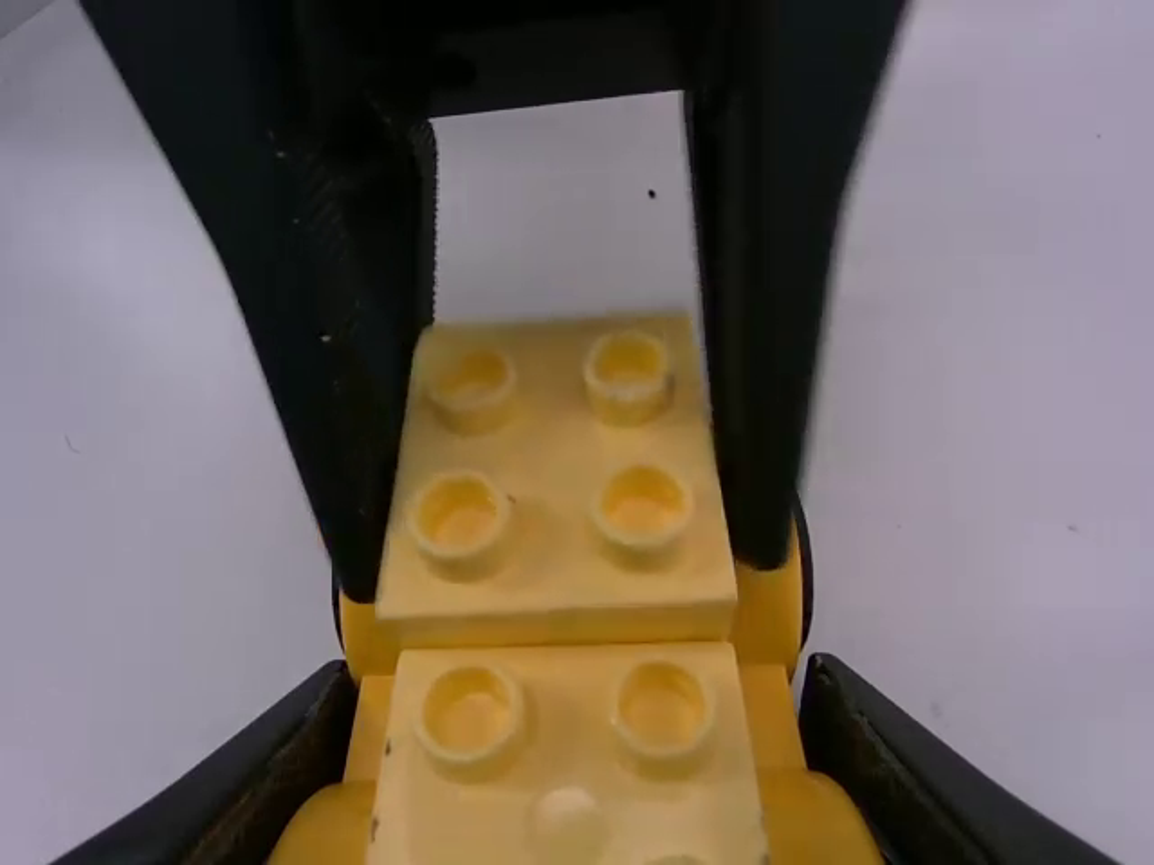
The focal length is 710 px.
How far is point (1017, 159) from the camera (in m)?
0.204
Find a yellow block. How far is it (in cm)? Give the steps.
Location: (570, 755)
Edge pixels: (385, 756), (751, 752)
Size in the image = sqrt((751 - 385)^2 + (756 - 752)^2) = 366 px
Real size ≈ 3.2 cm
Distance = focal length * real size / size in the image = 710 * 3.2 / 366 = 6.2 cm
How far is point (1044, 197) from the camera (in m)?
0.190
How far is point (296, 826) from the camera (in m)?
0.067
